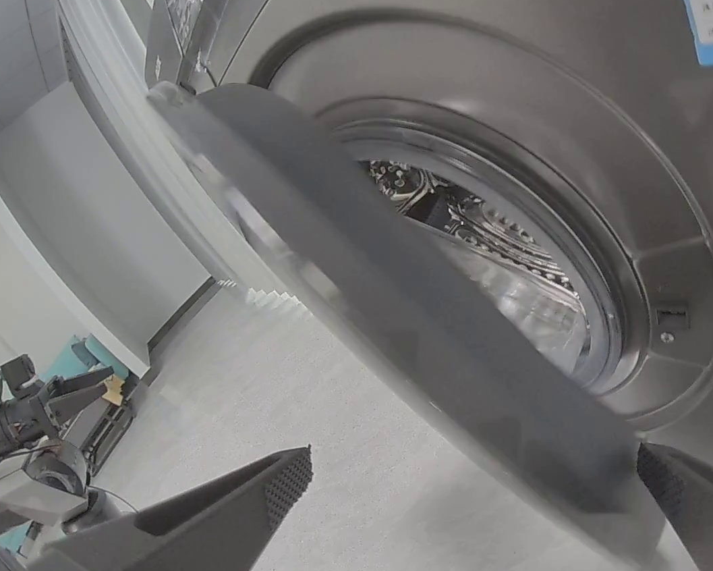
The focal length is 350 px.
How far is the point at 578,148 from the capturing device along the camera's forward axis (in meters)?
0.120

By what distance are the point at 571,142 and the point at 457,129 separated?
0.198 feet

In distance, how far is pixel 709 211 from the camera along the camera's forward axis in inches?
3.49

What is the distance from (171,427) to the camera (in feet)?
5.952

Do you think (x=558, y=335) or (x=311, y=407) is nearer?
(x=558, y=335)

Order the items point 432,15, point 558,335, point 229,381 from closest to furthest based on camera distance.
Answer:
point 432,15 → point 558,335 → point 229,381

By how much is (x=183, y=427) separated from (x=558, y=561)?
5.825 ft

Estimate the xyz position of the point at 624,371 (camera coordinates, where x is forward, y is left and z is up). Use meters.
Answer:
(0.197, -0.186, -0.065)

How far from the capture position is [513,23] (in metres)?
0.099

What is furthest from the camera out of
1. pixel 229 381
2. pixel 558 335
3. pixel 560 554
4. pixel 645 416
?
pixel 229 381

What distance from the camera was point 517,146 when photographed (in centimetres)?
14.4

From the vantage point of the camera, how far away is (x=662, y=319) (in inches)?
5.70

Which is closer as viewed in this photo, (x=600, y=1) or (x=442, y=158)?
(x=600, y=1)

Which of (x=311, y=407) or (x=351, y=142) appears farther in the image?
(x=311, y=407)

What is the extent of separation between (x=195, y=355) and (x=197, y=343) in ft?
0.727

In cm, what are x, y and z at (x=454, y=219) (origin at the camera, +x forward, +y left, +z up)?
(61.4, -17.5, 12.2)

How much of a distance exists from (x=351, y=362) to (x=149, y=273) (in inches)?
98.03

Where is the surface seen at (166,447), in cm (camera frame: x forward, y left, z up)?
(167.5, 99.2, -79.1)

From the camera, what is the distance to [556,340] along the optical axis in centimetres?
34.9

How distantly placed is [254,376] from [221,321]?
3.845ft

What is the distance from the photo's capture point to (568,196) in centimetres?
14.3

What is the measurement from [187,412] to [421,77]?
2.045 metres

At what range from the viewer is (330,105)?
0.216 m
